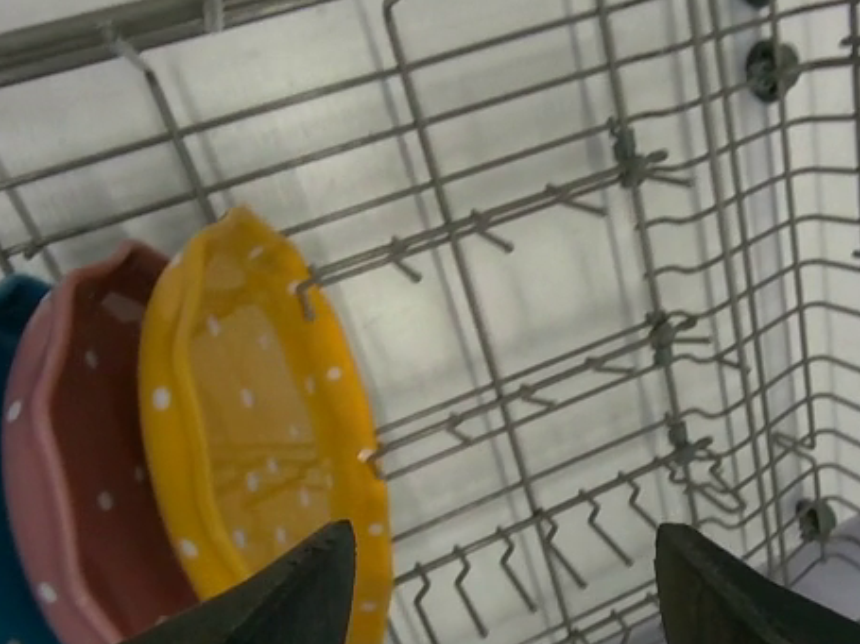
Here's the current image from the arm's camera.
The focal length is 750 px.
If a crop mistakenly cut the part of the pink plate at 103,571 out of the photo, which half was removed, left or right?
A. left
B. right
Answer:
A
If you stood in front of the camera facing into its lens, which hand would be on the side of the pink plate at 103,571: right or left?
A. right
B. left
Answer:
A
